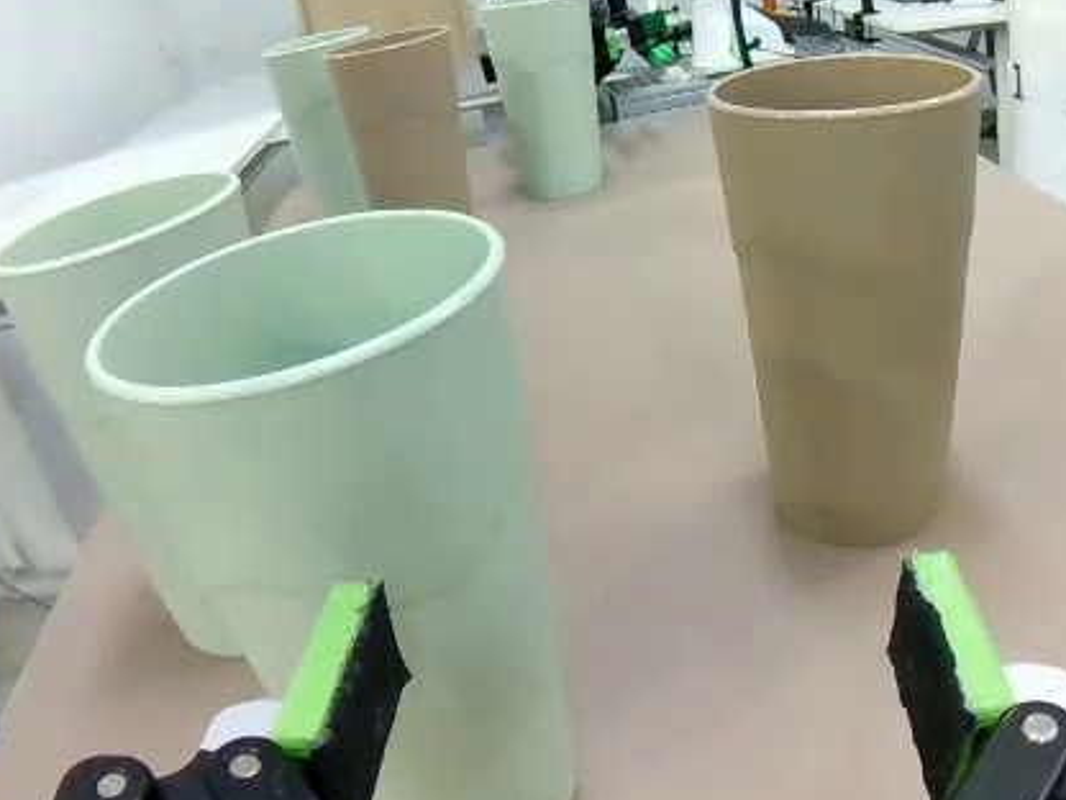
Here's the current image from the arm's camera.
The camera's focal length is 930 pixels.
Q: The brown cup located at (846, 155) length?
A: 173 mm
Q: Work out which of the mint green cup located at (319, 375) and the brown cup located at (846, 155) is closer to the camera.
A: The mint green cup
